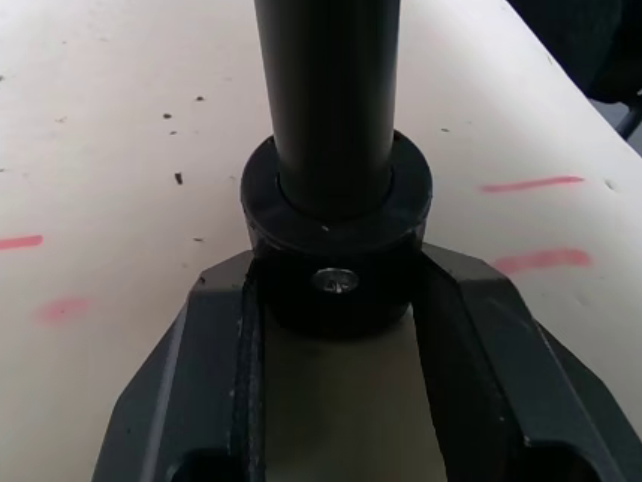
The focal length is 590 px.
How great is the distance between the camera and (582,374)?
0.068 metres

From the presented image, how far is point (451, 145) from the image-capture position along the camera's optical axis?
0.453 feet

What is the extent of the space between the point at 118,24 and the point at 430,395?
138mm

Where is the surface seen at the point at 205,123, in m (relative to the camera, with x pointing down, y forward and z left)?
(-0.028, 0.137, 0.027)

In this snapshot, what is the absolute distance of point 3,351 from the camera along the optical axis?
3.87 inches

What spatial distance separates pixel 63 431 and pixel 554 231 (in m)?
0.098

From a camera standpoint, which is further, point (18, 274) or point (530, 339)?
point (18, 274)

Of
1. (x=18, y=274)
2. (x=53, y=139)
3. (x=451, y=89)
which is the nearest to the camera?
(x=18, y=274)

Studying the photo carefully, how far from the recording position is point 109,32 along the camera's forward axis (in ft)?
0.532

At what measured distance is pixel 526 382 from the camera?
6.5 cm

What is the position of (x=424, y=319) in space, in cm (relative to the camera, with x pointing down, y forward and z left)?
(1.1, 8.8, -1.5)

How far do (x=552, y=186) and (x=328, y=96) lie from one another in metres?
0.080

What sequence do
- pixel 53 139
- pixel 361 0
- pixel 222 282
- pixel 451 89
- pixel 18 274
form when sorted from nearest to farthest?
1. pixel 361 0
2. pixel 222 282
3. pixel 18 274
4. pixel 53 139
5. pixel 451 89

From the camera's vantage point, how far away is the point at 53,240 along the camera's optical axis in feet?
0.370

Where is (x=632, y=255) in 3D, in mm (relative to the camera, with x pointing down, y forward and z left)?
(3, 119, -61)

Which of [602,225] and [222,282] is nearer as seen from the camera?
[222,282]

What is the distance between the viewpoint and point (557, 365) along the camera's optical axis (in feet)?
0.220

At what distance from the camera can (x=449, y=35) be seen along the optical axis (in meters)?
0.169

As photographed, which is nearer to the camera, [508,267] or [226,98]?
[508,267]

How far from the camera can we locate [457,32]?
170 mm

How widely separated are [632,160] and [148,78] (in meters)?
0.118

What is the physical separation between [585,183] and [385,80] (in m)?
0.080

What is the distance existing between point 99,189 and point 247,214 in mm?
53
